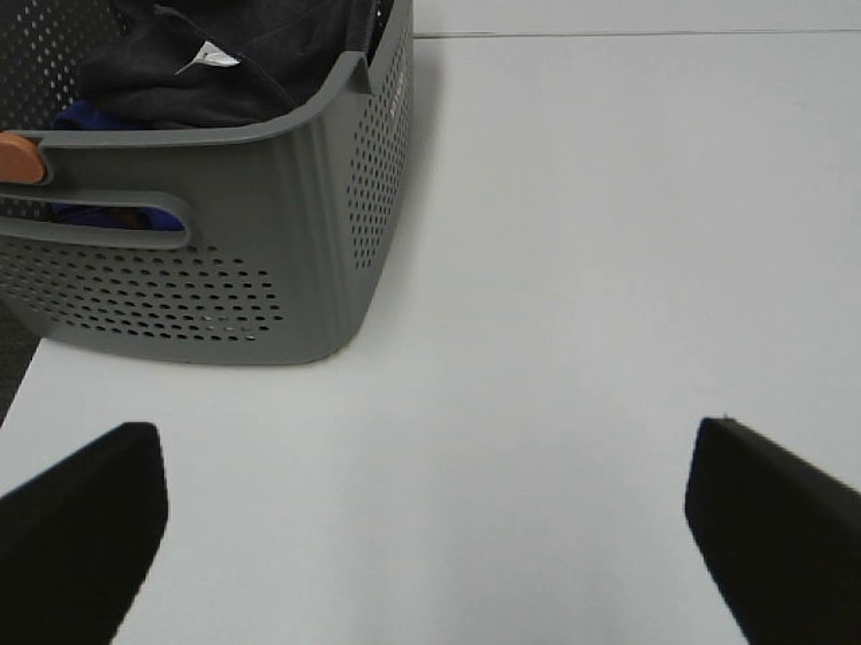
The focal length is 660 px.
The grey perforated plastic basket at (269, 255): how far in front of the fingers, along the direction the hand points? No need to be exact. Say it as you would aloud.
twenty-two centimetres
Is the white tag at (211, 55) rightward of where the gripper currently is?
no
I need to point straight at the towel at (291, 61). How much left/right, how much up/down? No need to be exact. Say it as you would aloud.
left eight centimetres, up six centimetres
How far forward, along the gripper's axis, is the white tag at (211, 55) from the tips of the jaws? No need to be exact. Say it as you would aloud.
thirty-four centimetres
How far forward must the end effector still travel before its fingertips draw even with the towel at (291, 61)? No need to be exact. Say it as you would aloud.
thirty-seven centimetres
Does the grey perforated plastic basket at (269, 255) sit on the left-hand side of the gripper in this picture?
yes
